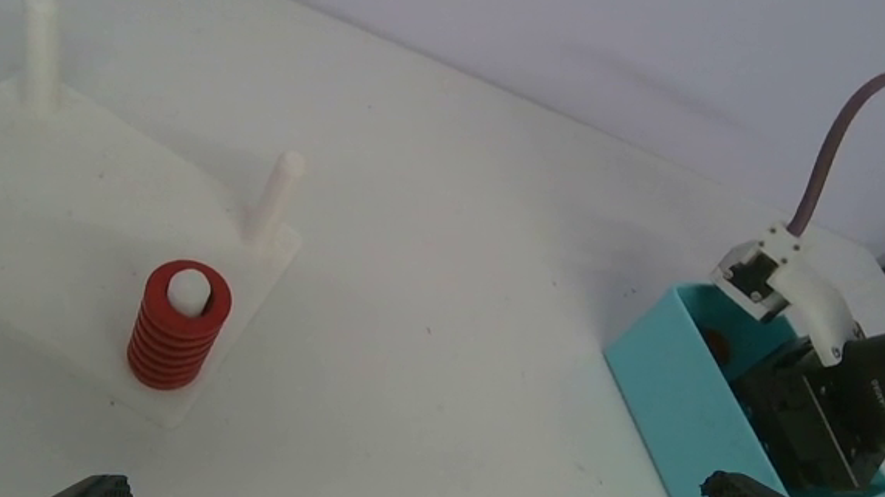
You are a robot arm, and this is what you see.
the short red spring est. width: 2.9 cm
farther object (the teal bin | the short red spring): The teal bin
